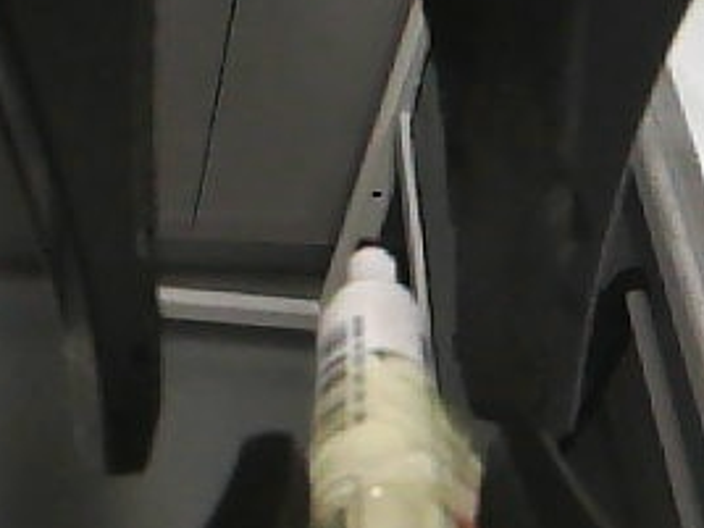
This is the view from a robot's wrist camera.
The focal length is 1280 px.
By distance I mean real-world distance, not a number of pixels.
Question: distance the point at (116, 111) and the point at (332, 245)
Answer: around 48.1 inches

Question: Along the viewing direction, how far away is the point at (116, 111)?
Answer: around 4.6 inches

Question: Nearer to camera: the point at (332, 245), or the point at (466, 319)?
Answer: the point at (466, 319)

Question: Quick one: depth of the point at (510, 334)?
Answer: around 5.6 inches

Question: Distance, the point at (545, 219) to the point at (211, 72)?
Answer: around 41.1 inches

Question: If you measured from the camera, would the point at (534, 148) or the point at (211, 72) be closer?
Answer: the point at (534, 148)

